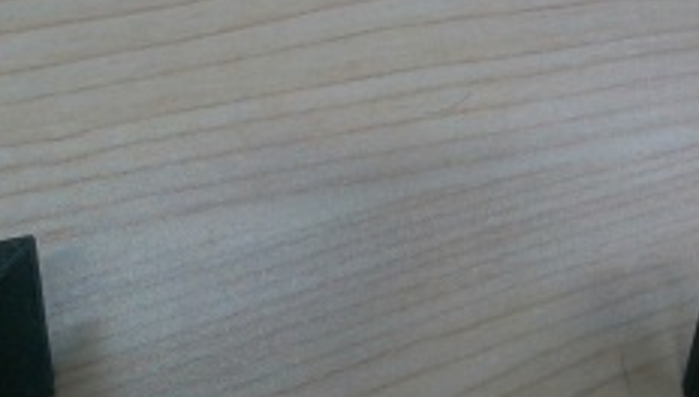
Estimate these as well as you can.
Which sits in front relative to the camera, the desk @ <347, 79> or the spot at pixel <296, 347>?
the spot at pixel <296, 347>
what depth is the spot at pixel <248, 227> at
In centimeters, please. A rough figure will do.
about 11 centimeters
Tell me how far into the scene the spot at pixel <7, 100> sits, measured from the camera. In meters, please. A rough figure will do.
about 0.12 meters
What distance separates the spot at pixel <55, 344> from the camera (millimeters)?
about 98 millimeters
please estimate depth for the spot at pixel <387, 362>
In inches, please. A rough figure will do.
about 4 inches
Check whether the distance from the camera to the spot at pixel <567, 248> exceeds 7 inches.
no
